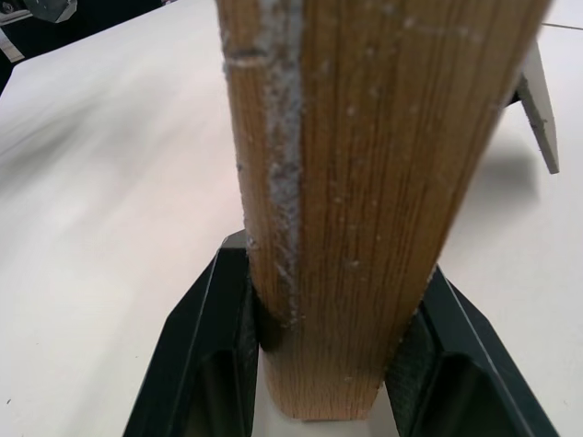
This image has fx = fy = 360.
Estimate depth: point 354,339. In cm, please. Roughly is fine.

Around 7 cm

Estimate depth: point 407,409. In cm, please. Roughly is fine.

Around 7 cm

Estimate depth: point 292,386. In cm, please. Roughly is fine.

Around 8 cm

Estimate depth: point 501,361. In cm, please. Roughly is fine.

Around 6 cm

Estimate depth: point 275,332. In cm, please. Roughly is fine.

Around 7 cm

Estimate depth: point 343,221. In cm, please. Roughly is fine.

Around 5 cm

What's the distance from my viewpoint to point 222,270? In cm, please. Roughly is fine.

Around 7 cm

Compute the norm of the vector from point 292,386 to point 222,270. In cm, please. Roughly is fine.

Around 3 cm

